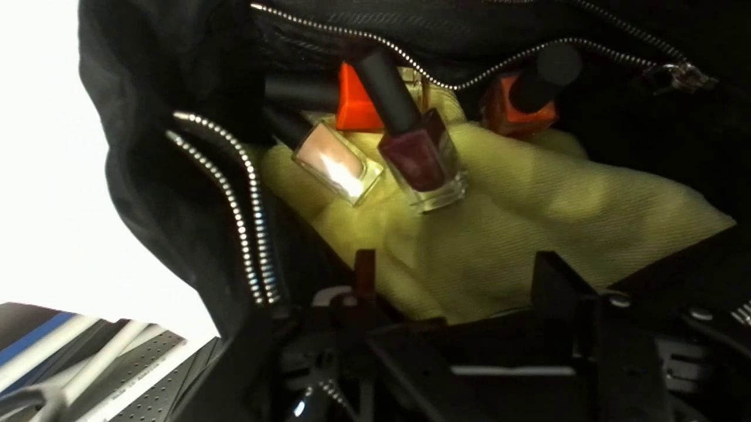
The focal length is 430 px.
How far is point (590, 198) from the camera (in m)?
0.202
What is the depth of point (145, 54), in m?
0.138
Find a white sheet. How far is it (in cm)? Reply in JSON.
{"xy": [79, 268], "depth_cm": 36.8}
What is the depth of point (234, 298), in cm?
13.7
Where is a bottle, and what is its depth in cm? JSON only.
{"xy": [327, 156], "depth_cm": 22.3}
